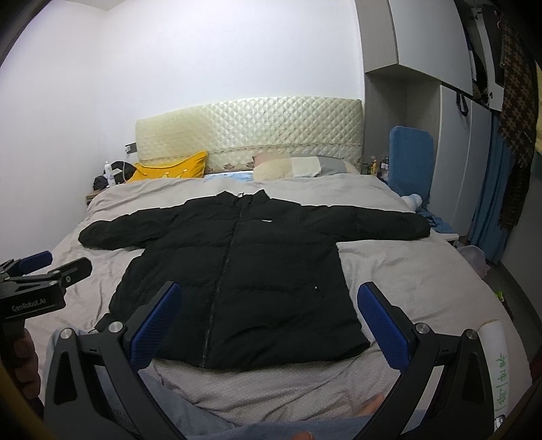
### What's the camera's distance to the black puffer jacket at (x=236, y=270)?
44.0cm

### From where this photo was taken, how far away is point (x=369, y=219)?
59.5cm

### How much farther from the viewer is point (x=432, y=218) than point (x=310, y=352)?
68.6cm

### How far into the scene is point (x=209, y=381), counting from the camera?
24.4cm

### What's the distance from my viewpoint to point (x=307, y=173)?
112.0cm

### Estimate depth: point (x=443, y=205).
108.4cm

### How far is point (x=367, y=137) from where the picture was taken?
130.8cm

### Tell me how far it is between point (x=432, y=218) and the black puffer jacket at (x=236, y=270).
116.2cm

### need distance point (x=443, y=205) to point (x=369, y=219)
105.0cm

